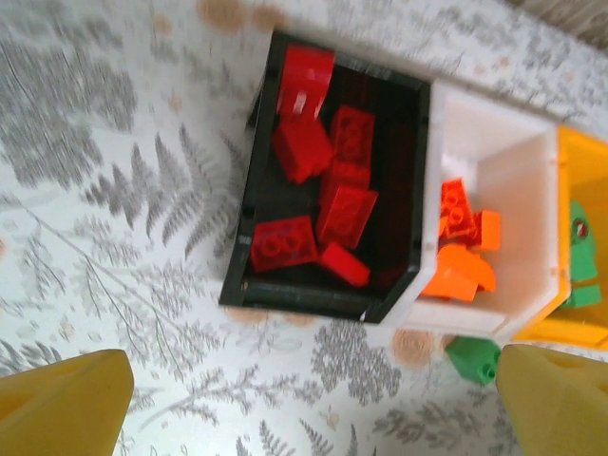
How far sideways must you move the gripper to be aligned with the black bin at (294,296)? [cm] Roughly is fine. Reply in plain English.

Best guess: 1 centimeter left.

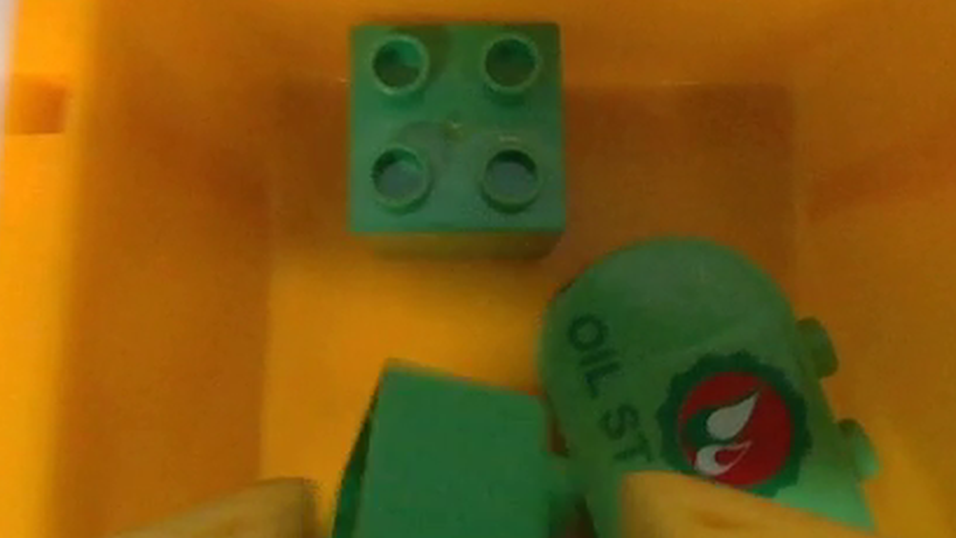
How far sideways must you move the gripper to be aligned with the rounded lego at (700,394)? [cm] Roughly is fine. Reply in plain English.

Best guess: 3 centimeters right.

